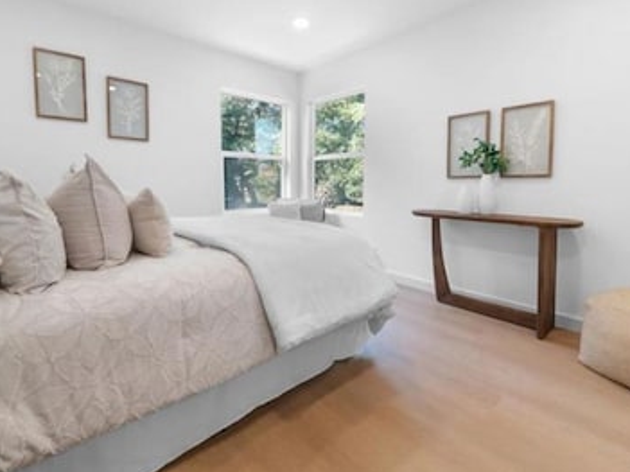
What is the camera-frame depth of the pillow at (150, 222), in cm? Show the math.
Edge pixels: (145, 188), (155, 256)
Physical size across the view ≈ 31.1 cm
Size in the image = √((155 − 145)² + (256 − 188)²) = 69 px
Focal length ≈ 350 px
Depth = focal length × physical size / size in the image = 350 × 31.1 / 69 = 157.8 cm
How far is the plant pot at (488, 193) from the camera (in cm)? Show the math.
Edge pixels: (489, 174), (486, 213)
Physical size across the view ≈ 30.8 cm
Size in the image = √((489 − 486)² + (213 − 174)²) = 39 px
Depth = focal length × physical size / size in the image = 350 × 30.8 / 39 = 276.4 cm
